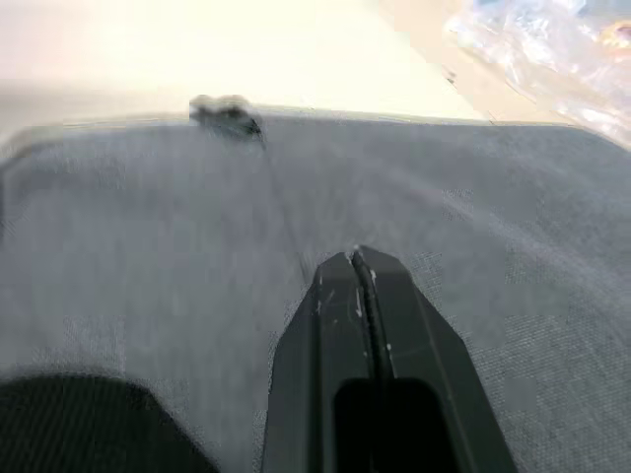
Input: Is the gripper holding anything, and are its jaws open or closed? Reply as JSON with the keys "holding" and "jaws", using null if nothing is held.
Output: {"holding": null, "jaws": "closed"}
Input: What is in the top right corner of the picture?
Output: Crinkled clear plastic
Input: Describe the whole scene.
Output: A black gripper points forward over a large piece of grey cloth that fills most of the view. Beyond the cloth is a pale, brightly lit surface, with some shiny see-through material off to one side. A small dark tuft sits near the cloth's far edge, and a dark ribbed shape pokes in at the lower left.
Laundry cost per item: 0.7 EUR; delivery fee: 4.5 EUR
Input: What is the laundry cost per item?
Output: 0.7 EUR
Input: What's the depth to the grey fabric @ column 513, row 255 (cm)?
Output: About 11.2 centimetres
